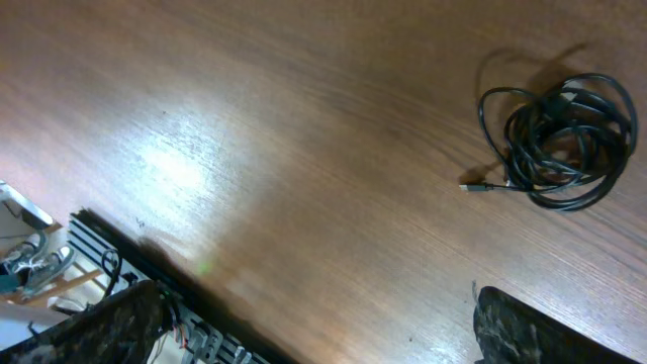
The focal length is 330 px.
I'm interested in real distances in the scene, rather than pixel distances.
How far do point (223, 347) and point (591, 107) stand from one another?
0.47 m

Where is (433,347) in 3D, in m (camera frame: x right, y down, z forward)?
(0.120, 0.177, 0.348)

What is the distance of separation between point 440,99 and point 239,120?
0.21m

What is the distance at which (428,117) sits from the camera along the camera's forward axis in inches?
11.51

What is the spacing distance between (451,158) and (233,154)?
234mm

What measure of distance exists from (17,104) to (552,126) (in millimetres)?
691

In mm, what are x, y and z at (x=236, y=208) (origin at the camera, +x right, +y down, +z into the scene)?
(-102, 33, 396)

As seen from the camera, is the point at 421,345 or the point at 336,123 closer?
the point at 336,123

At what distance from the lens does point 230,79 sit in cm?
35.4

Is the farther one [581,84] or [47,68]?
[47,68]

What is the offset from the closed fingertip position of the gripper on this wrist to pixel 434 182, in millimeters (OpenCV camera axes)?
(106, -34, 210)

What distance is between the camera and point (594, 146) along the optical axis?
243mm

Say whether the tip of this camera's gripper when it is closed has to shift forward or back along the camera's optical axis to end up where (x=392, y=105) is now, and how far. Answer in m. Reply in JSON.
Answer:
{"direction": "forward", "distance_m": 0.206}

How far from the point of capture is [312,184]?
35.0cm

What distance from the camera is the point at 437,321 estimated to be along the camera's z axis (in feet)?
1.11

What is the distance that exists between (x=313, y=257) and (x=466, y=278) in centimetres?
16.0

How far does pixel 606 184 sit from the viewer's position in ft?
0.78

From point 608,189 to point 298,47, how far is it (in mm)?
281

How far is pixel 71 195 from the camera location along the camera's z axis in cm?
50.6

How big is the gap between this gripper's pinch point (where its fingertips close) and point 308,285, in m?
0.30

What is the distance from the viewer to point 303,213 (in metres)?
0.36

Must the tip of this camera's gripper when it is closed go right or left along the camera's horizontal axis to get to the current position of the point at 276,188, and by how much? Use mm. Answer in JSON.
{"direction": "left", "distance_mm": 49}

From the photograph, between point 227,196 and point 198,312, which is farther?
point 198,312

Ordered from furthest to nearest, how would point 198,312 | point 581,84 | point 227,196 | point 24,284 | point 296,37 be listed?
1. point 24,284
2. point 198,312
3. point 227,196
4. point 296,37
5. point 581,84

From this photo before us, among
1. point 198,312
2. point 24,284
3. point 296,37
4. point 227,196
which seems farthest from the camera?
point 24,284

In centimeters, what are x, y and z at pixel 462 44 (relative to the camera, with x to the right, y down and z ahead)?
(11.7, -11.2, 26.9)

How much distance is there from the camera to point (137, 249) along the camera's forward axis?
0.48 meters
